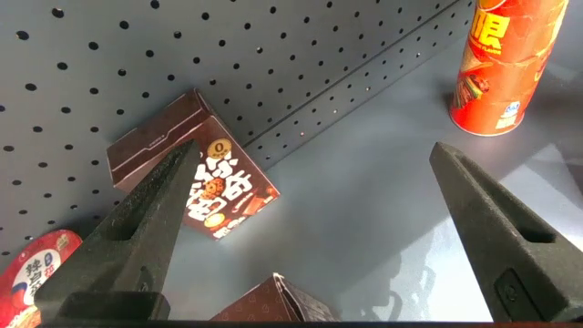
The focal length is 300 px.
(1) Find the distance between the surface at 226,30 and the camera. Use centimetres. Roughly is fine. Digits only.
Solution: 24
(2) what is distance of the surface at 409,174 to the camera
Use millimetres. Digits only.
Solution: 315
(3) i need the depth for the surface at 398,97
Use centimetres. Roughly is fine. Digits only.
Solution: 37
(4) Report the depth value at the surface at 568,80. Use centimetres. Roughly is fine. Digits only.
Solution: 31
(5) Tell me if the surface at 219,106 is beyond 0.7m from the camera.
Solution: No
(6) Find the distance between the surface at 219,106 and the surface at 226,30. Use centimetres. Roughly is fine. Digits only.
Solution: 7
